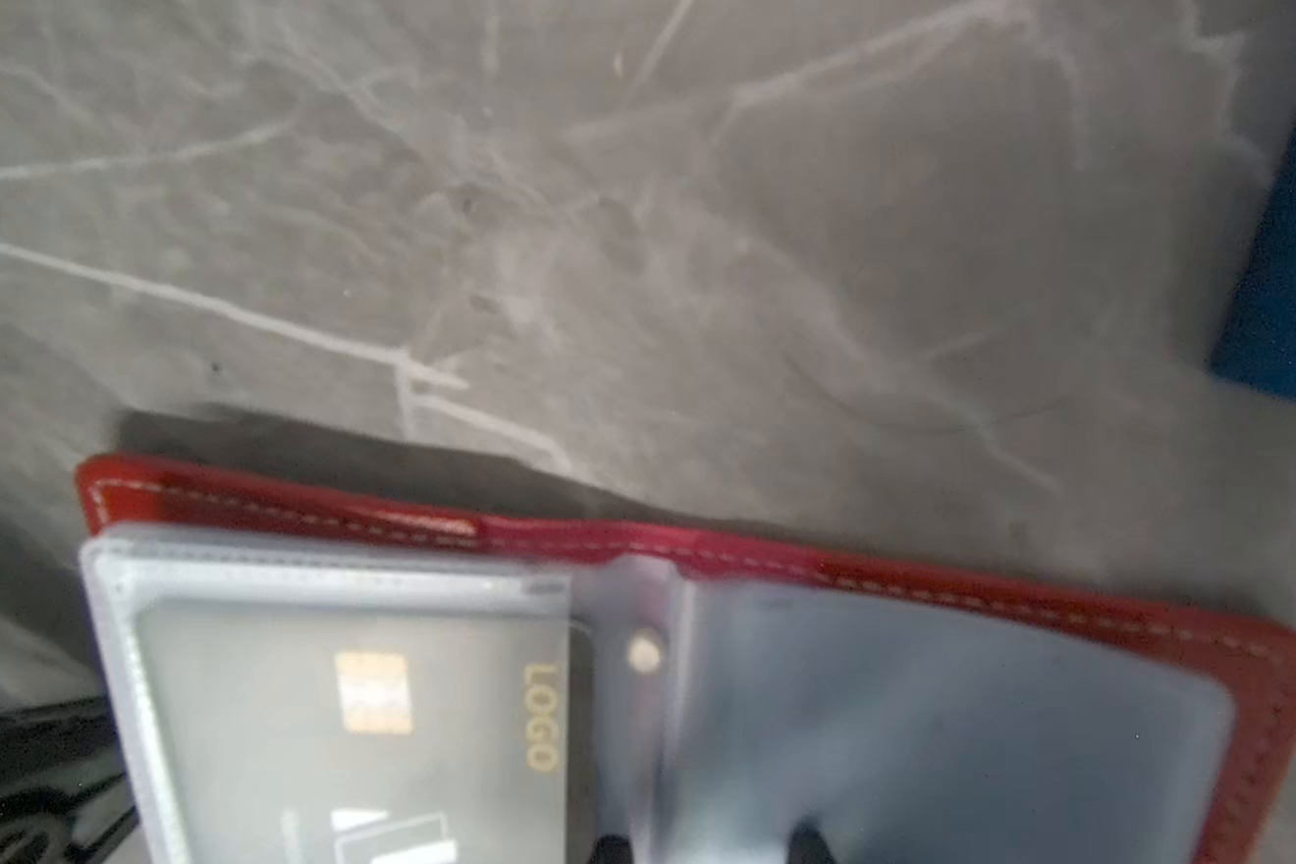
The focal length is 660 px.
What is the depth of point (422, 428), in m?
0.086
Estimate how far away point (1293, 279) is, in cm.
6.3
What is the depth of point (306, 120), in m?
0.076
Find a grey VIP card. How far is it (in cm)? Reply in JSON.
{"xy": [368, 745], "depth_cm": 8.8}
